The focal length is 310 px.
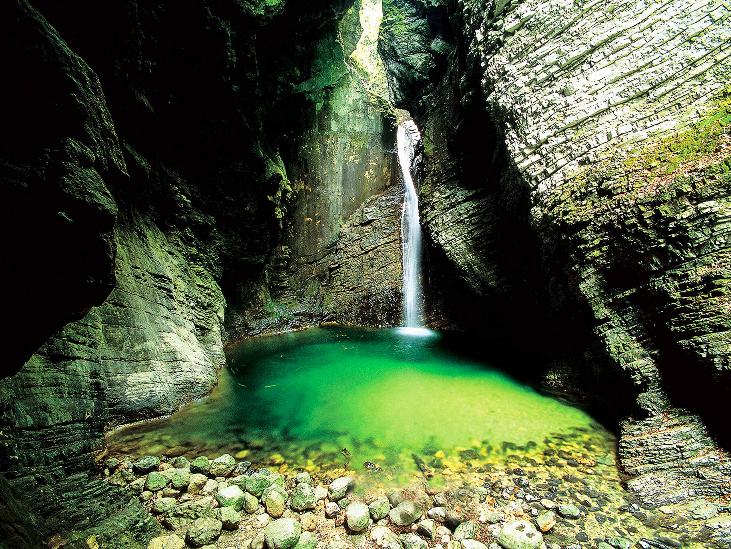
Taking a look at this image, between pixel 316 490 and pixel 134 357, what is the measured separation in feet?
8.99

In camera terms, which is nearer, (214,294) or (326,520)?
(326,520)

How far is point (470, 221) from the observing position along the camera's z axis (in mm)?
7129

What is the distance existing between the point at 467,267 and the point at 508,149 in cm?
284

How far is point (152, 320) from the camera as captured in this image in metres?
4.27

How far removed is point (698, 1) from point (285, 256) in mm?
11183

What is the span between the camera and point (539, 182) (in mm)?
4469

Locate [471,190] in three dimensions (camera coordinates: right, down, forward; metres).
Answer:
(2.54, -2.00, 7.32)

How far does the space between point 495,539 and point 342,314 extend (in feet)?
30.9

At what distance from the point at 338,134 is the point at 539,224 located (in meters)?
10.5

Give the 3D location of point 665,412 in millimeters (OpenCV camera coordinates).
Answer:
(3066, 1407, 3137)

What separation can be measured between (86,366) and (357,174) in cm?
1159

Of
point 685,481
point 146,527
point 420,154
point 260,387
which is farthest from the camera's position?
point 420,154

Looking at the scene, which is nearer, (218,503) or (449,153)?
(218,503)

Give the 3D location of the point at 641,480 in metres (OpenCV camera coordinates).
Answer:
(2.43, 1.82, 2.71)

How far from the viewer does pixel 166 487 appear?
2531 mm

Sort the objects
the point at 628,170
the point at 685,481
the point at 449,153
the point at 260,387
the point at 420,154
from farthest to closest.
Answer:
the point at 420,154
the point at 449,153
the point at 260,387
the point at 628,170
the point at 685,481

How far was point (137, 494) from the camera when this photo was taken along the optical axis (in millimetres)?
2416

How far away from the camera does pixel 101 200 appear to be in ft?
5.54

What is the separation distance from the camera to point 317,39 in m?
11.0

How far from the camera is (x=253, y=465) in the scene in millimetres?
3131

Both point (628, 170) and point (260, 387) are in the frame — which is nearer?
point (628, 170)

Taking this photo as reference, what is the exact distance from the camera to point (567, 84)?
14.0ft
